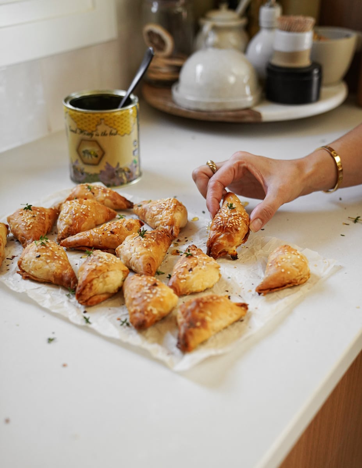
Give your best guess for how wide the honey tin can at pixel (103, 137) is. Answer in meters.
0.102 m
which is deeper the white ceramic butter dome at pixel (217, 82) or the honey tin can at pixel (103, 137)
the white ceramic butter dome
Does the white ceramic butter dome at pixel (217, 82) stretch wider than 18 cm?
nope
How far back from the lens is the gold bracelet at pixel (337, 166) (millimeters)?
1037 mm
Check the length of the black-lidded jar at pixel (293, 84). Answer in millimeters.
94 mm
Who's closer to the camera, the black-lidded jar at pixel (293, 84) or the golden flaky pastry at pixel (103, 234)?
the golden flaky pastry
